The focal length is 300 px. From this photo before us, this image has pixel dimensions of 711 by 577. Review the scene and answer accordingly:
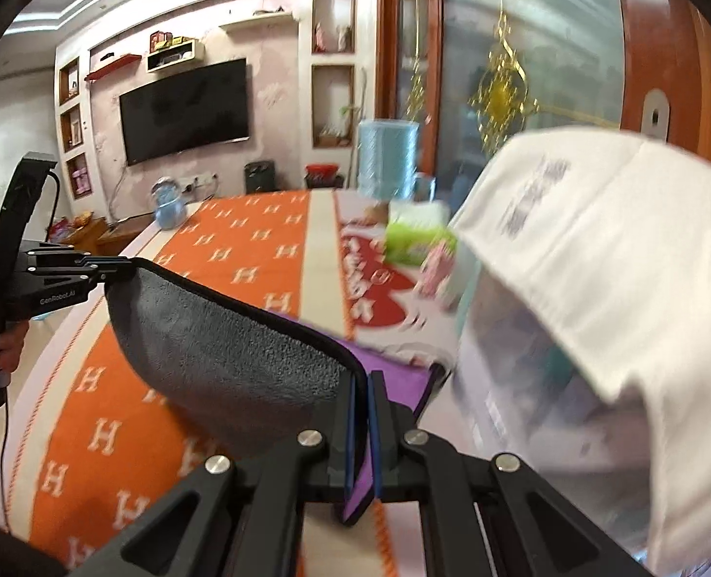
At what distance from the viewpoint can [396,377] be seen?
33.8cm

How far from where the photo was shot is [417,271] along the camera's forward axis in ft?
1.799

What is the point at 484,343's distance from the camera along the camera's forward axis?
226 millimetres

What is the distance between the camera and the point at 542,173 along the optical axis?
0.493 feet

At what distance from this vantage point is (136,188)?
1925 mm

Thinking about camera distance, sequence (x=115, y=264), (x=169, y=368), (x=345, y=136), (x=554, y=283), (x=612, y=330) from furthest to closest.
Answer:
(x=345, y=136) > (x=115, y=264) > (x=169, y=368) > (x=554, y=283) > (x=612, y=330)

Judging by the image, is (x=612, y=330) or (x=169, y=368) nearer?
(x=612, y=330)

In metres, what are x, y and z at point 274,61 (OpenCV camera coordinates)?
(-0.577, -1.614, 1.597)

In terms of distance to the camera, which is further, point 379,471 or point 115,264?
point 115,264

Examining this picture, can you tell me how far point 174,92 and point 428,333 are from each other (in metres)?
2.367

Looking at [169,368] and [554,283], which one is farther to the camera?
[169,368]

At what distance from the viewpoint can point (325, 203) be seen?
845mm

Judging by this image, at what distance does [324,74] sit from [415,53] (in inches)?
41.45

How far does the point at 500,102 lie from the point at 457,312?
0.419 m

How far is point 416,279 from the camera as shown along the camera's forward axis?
527mm

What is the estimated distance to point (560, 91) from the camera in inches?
11.56

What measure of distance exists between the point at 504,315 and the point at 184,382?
248 millimetres

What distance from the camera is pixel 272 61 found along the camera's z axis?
1.596m

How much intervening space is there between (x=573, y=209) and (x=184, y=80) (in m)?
2.432

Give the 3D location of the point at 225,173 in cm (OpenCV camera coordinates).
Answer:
(-100.7, -89.5, 202.8)

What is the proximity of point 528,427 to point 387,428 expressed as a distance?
15.5 centimetres

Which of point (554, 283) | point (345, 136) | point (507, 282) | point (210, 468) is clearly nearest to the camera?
point (210, 468)

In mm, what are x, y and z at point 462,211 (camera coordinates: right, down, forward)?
(81, -60, 212)
